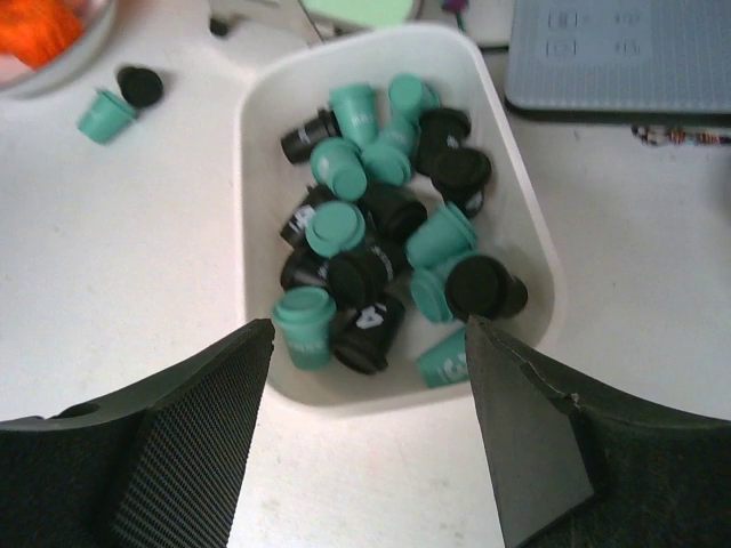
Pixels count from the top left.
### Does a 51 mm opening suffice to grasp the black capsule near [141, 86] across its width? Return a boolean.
True

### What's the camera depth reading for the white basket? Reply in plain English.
The white basket has a depth from the camera of 280 mm.

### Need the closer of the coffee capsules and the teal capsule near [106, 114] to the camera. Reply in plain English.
Checking the coffee capsules against the teal capsule near [106, 114], the one with less depth is the coffee capsules.

